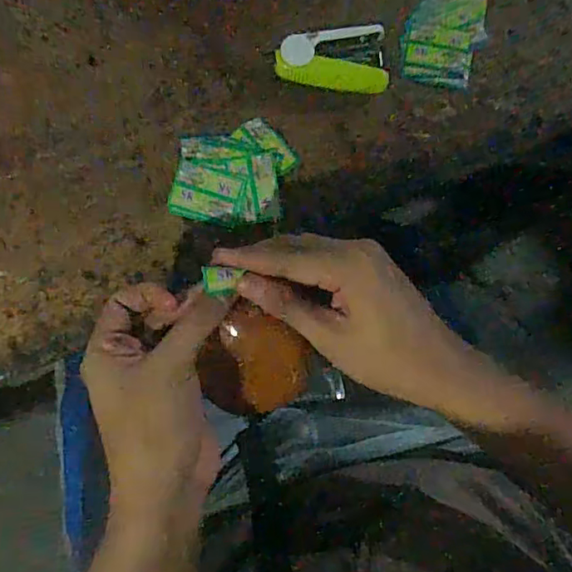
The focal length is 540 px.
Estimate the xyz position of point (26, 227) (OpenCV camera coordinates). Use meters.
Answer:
(-0.193, -0.044, 0.404)

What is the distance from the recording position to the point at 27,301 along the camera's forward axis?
39.7 cm

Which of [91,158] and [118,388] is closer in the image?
[118,388]

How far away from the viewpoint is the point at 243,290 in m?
0.319

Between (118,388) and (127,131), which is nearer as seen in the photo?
(118,388)

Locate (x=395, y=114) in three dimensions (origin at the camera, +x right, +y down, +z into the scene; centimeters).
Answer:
(8.5, -13.3, 42.0)

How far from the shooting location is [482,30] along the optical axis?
0.430 metres

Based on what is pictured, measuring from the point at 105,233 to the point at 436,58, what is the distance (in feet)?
0.950

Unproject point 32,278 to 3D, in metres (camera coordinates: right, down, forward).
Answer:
(-0.186, -0.005, 0.398)

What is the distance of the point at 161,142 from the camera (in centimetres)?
41.8

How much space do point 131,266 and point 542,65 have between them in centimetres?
35.6

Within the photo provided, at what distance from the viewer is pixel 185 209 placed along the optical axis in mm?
408

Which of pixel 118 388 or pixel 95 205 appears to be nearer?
pixel 118 388

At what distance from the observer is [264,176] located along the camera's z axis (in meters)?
0.410

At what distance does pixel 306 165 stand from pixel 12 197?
0.732ft

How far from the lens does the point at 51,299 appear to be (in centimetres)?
39.9

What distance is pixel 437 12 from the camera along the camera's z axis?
0.431 metres

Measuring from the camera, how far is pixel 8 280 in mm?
398

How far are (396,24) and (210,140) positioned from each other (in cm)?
17.4

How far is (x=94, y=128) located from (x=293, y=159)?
0.155m

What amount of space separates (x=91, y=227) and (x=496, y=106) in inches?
12.82
